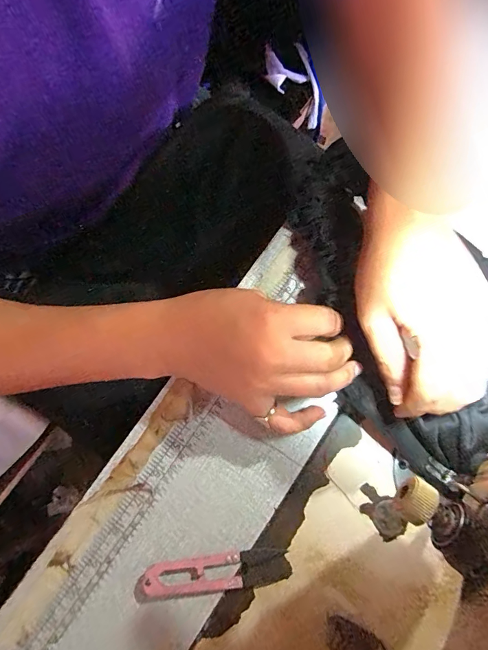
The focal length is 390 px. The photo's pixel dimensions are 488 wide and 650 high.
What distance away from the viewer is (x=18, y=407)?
20.04 inches

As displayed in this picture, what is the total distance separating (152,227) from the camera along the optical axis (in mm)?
414

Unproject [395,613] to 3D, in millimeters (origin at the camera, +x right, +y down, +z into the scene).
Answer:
(109, 208, 278)

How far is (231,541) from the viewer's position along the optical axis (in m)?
0.287

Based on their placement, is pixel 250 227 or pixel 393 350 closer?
pixel 393 350

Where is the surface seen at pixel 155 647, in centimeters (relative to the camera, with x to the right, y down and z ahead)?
(-6.3, 23.0, 27.5)

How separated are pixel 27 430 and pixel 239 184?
1.418 feet

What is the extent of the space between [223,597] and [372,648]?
0.359 ft

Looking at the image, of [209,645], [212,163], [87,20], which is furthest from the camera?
[212,163]

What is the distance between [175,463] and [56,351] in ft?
0.405

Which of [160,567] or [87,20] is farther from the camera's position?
[160,567]

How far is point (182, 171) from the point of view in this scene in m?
0.408

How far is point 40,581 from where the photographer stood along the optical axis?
0.281 metres

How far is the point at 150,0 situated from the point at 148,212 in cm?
18.6

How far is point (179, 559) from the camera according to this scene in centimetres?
28.4

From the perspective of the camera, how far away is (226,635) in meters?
0.275

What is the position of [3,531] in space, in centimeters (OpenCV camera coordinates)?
(-53.3, 45.7, 85.2)

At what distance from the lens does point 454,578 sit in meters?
0.280

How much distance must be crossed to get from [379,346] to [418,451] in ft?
0.337

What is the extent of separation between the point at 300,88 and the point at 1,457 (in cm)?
72.0

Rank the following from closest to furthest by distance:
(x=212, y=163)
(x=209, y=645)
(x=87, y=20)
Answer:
(x=87, y=20), (x=209, y=645), (x=212, y=163)

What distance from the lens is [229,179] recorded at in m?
0.414

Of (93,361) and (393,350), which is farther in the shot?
(93,361)
